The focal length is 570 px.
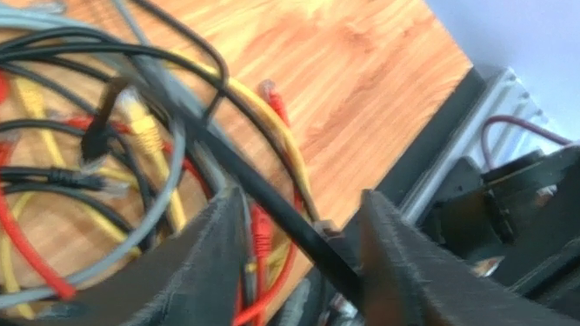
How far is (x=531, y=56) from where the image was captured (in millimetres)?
717

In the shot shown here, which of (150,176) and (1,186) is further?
(150,176)

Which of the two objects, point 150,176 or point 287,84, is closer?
point 150,176

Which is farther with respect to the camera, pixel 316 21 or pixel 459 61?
pixel 459 61

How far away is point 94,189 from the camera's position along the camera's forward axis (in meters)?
0.328

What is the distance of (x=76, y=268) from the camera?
33.0cm

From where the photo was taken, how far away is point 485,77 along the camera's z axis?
0.758 m

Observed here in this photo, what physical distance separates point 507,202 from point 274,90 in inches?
8.11

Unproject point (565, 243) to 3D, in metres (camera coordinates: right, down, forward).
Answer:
(0.075, 0.022, 0.153)

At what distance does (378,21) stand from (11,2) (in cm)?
37.1

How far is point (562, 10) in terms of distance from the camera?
0.666 m

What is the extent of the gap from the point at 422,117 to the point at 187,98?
0.277 m

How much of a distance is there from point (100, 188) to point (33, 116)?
2.40 inches

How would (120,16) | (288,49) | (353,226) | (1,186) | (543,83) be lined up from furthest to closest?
(543,83), (288,49), (353,226), (120,16), (1,186)

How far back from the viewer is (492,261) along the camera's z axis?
49.0cm

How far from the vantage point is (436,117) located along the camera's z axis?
2.020 ft

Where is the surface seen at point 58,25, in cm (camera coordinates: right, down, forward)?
(-14.8, -8.8, 35.9)

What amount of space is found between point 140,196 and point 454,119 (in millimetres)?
394

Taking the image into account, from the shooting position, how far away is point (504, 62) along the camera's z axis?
2.420ft

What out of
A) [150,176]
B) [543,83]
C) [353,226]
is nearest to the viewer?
[150,176]

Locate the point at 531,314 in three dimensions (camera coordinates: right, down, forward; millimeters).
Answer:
(31, 19, 72)

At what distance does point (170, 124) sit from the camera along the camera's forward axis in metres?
0.375

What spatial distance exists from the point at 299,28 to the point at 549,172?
25.2 centimetres
